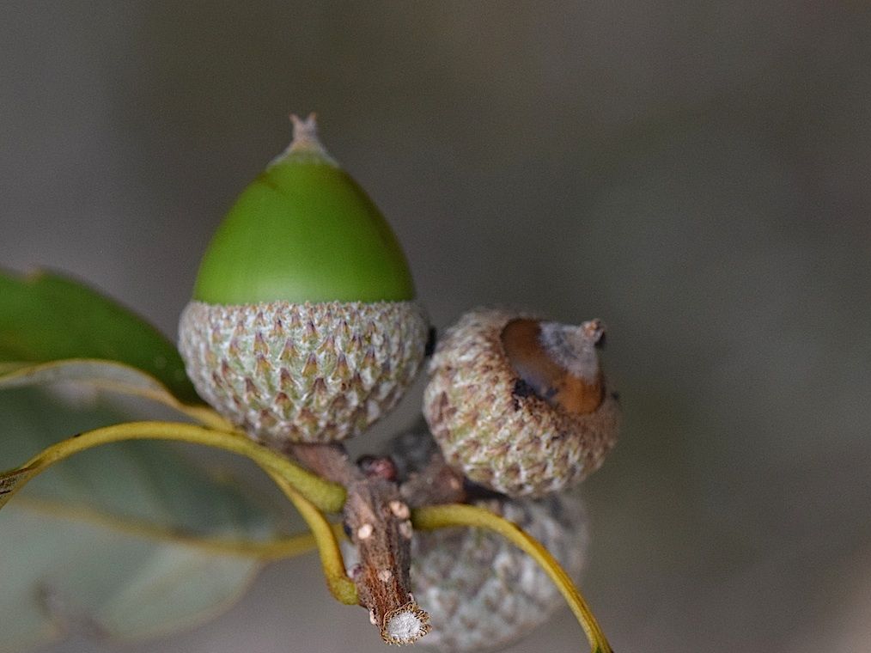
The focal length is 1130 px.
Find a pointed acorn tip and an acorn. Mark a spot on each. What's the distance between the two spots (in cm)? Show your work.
Pointed acorn tip: pixel (305, 143), depth ≈ 7.4 cm
Acorn: pixel (302, 305), depth ≈ 7.0 cm
Offset across the image ≈ 1.1 cm
Depth offset = 7.4 - 7.0 = 0.4 cm
Distance = √(offset across the image² + depth offset²) = √(1.1² + 0.4²) = 1.2 cm
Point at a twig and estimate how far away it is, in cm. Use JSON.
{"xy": [374, 541], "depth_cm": 7.0}
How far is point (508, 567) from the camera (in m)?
0.083
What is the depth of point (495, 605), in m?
0.082
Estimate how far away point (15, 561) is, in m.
0.093
